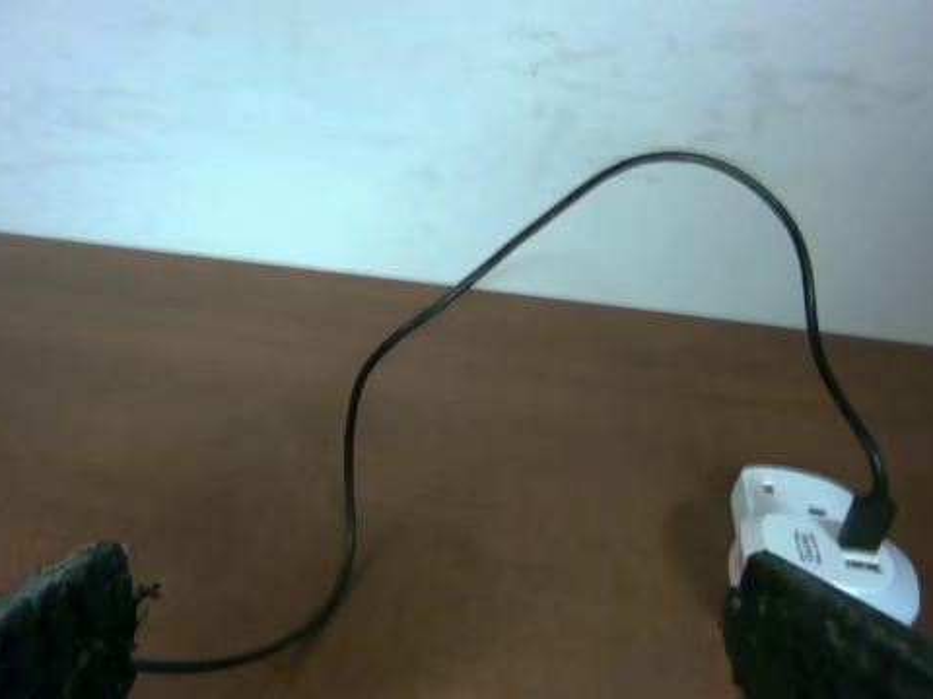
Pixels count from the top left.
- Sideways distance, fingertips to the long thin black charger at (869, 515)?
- 7.1 inches to the right
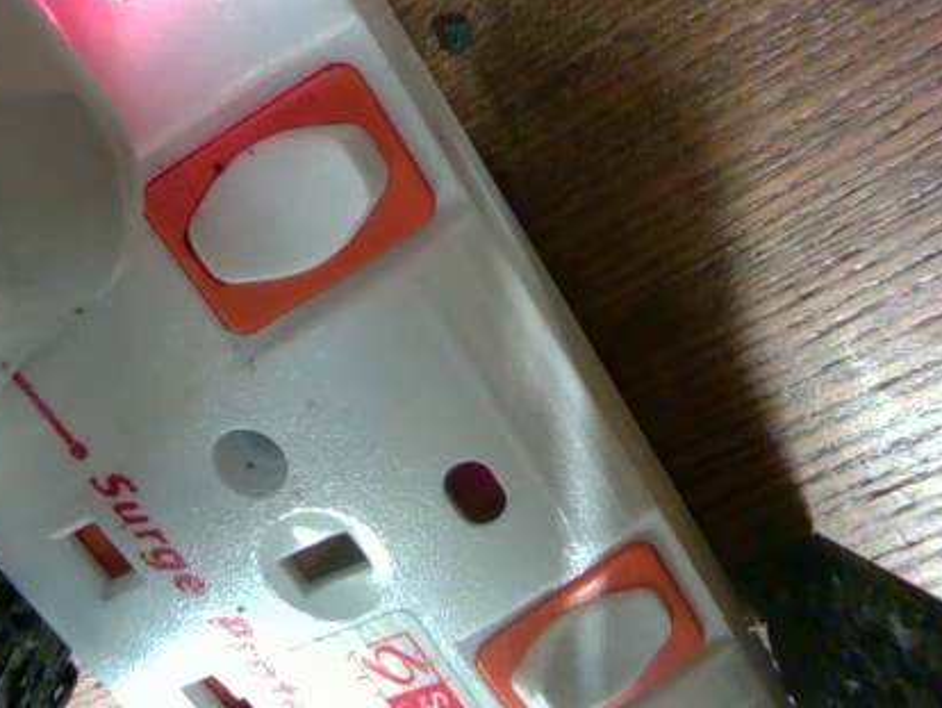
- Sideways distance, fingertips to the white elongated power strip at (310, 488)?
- 0.4 inches to the left
